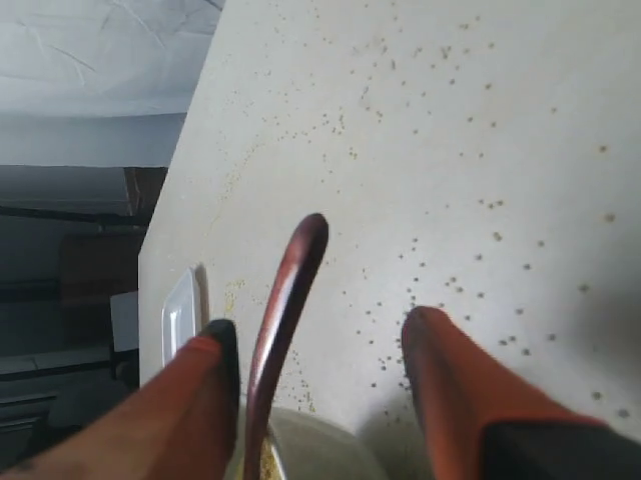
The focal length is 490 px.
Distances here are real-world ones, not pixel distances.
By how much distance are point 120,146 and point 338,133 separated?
73.3cm

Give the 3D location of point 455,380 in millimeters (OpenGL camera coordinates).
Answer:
(24, -29, -88)

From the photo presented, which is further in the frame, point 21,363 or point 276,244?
point 21,363

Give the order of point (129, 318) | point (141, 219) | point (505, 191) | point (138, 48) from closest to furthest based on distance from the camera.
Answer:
point (505, 191) < point (138, 48) < point (141, 219) < point (129, 318)

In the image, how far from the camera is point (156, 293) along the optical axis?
2.590ft

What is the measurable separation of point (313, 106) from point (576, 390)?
0.18 metres

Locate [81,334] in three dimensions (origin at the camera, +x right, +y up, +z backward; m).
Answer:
(-0.924, -0.450, -1.939)

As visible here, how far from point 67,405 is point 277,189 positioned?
1852mm

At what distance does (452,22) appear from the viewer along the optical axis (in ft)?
0.54

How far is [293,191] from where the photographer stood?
283 millimetres

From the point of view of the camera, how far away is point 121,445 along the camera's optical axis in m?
0.07

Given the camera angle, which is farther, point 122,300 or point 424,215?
point 122,300

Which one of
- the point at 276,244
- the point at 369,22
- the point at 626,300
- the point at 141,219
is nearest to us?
the point at 626,300

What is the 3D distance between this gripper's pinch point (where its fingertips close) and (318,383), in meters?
0.14

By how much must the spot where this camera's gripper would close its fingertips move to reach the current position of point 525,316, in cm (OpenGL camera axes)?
(5.4, 0.8, -1.3)

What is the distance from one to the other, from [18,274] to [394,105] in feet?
7.58

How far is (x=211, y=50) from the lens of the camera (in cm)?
47.5

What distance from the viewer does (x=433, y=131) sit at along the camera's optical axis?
0.17 m

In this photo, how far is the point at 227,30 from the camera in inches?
16.68

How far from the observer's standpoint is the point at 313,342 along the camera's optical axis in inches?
9.95

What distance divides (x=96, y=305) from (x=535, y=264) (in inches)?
72.37

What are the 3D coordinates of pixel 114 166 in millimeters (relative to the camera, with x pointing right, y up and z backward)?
(-359, 93, -871)

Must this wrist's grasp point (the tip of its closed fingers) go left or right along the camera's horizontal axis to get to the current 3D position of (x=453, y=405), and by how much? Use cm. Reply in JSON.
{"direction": "right", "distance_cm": 2.3}

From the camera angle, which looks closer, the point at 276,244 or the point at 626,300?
the point at 626,300

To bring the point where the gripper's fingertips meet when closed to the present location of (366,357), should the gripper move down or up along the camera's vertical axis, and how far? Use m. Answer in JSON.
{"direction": "down", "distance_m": 0.024}

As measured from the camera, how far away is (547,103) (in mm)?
129

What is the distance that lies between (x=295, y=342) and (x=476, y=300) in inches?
5.70
